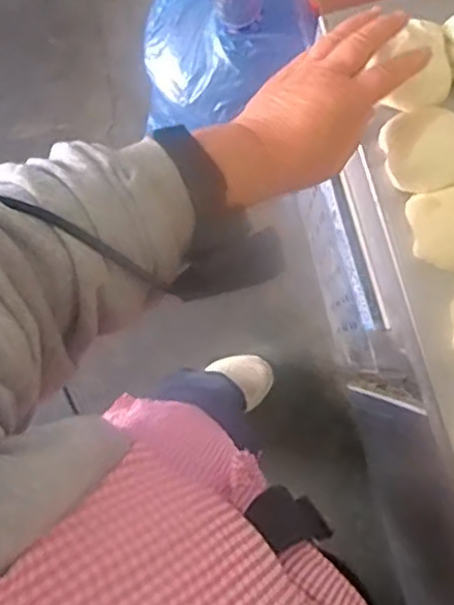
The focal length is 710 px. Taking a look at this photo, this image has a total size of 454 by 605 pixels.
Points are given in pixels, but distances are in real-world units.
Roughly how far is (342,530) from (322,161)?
93.8 centimetres

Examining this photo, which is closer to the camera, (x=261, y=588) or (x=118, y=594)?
(x=118, y=594)

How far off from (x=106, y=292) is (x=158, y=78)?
702 millimetres

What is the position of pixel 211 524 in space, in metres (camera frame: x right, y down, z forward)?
(-0.005, 0.075, 0.250)

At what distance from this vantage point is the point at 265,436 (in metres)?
1.289

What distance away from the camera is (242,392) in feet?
4.218

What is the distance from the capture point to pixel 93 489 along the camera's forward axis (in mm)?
233

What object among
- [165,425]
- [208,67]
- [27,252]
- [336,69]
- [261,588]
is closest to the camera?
[261,588]

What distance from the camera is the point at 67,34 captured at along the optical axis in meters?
1.407

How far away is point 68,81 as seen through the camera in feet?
4.609

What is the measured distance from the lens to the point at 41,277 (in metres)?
0.357

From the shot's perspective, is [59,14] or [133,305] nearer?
[133,305]

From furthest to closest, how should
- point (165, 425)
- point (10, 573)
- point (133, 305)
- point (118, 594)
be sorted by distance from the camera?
point (165, 425), point (133, 305), point (118, 594), point (10, 573)

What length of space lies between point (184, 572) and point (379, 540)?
3.441ft

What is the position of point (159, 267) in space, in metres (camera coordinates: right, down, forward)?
(-0.038, -0.020, 0.404)

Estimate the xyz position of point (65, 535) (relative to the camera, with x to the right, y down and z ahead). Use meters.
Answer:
(-0.046, 0.066, 0.212)

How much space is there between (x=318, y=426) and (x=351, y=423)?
5.9 centimetres

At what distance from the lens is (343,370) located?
1.265m

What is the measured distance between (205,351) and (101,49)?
639 millimetres

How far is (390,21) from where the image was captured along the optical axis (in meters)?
0.460

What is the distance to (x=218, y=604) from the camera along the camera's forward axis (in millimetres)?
228

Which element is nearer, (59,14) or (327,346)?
(327,346)

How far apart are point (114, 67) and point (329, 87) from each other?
3.408 feet
